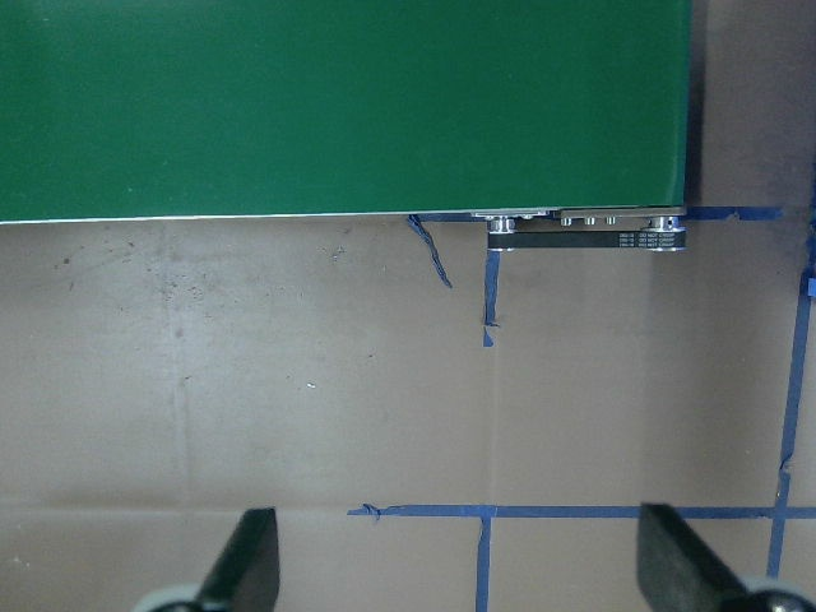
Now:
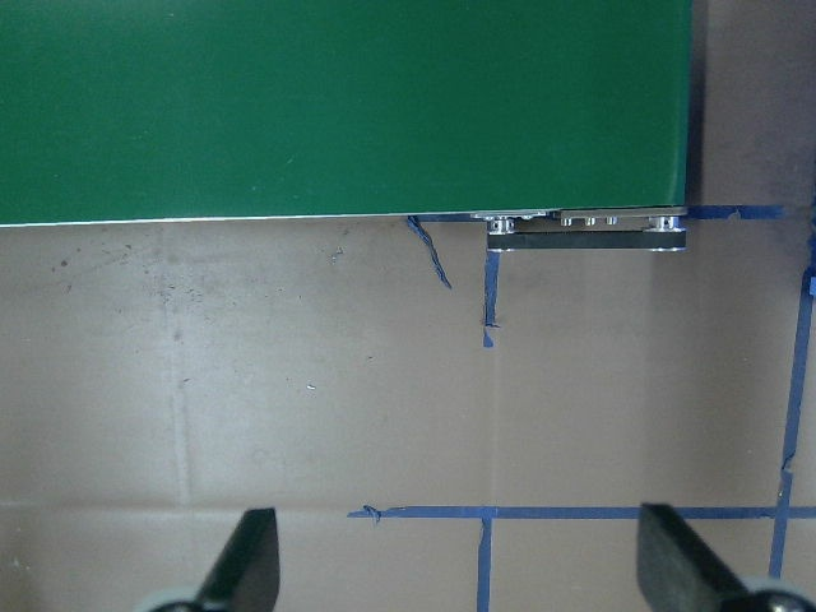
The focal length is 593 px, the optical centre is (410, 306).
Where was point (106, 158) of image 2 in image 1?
[110, 156]
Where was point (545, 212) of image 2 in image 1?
[545, 211]
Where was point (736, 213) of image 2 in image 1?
[734, 214]
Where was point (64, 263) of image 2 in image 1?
[66, 260]
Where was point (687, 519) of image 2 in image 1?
[687, 519]
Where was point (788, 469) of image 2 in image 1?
[786, 470]
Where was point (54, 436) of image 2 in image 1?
[55, 433]
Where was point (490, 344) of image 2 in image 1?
[490, 344]
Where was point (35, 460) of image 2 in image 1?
[35, 458]
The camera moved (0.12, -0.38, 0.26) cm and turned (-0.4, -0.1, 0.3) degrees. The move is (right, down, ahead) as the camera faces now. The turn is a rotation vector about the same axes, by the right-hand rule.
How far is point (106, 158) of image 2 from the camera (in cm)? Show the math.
In image 1: (110, 156)
Lens distortion: small
Corrected for the turn = (110, 156) rotated by (0.4, 0.1, -0.3) degrees = (110, 153)
Parallax in y = 153 - 158 = -5 px, too small to triangulate
Depth by eye: about 37.6 cm
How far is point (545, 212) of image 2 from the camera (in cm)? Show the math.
In image 1: (545, 211)
Lens distortion: small
Corrected for the turn = (545, 211) rotated by (0.4, 0.1, -0.3) degrees = (546, 206)
Parallax in y = 206 - 212 = -6 px, too small to triangulate
Depth by eye: about 37.3 cm
